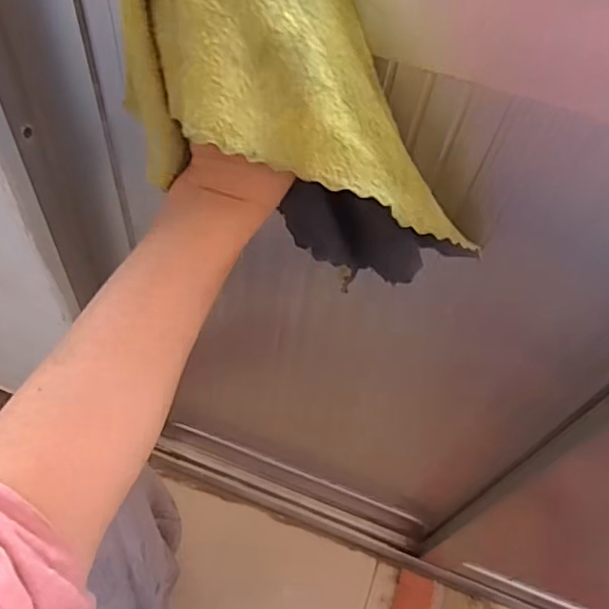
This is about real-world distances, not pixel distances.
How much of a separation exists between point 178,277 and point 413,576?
2.555 feet

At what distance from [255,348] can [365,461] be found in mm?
244

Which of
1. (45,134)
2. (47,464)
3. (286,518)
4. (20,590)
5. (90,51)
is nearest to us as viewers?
(20,590)

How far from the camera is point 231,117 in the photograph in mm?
255

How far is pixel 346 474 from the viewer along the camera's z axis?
897 millimetres

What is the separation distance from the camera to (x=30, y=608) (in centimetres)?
22.4

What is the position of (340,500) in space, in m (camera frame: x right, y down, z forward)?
(0.057, 0.315, 0.915)

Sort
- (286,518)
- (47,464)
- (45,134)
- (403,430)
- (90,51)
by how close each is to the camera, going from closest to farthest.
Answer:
(47,464)
(90,51)
(45,134)
(403,430)
(286,518)

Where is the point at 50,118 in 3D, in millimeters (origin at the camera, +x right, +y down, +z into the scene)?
(-205, -149, 461)

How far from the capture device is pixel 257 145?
0.268 m

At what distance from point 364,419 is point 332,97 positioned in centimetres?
67.0

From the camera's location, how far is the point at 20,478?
26.0 cm

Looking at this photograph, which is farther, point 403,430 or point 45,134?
point 403,430

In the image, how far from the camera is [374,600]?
2.892ft

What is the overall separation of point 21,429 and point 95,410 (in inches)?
1.36

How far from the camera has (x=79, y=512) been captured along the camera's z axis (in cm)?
27.6

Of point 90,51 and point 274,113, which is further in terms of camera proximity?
point 90,51

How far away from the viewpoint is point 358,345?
33.53 inches

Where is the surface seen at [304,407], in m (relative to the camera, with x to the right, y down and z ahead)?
(-0.001, 0.165, 0.914)

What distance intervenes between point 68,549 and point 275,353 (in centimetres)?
64.2

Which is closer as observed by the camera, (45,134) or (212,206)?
(212,206)

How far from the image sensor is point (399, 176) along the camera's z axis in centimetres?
30.9

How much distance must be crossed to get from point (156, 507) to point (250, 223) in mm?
376
